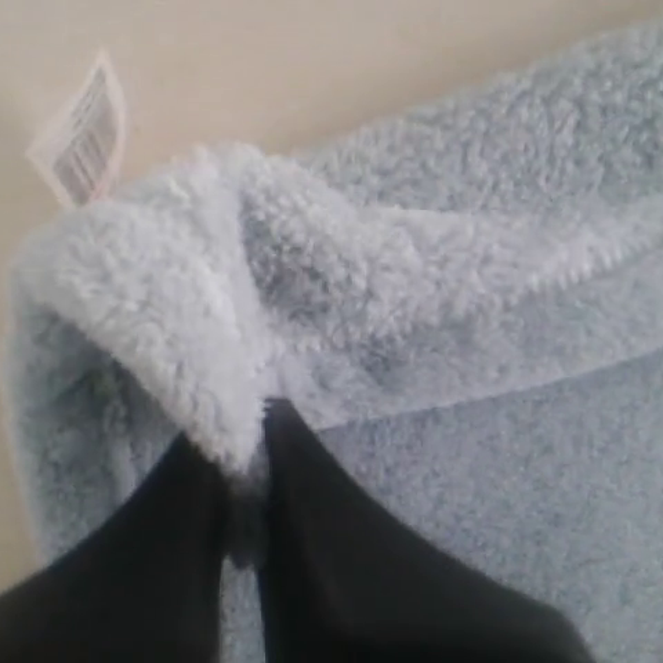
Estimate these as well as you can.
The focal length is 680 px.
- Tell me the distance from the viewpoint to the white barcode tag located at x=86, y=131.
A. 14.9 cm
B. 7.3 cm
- A.
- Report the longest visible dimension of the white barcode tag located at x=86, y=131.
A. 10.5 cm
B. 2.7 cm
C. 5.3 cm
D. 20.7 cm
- B.
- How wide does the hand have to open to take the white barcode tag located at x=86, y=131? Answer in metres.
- 0.017 m
